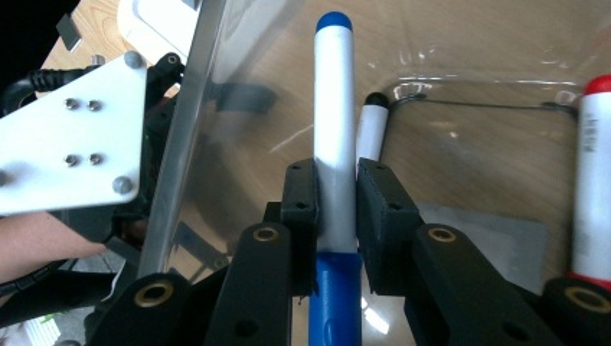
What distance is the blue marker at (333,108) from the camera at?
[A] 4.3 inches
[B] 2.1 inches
[A]
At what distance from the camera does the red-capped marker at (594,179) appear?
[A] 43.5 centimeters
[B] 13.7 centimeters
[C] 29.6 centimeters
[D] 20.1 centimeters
[B]
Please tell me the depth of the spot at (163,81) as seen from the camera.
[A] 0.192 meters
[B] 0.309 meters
[A]
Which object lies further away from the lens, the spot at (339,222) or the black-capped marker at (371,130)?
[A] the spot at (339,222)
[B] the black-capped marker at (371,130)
[B]
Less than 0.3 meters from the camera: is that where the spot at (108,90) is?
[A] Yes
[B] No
[A]
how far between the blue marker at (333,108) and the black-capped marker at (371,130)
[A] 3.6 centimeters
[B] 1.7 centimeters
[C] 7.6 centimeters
[C]
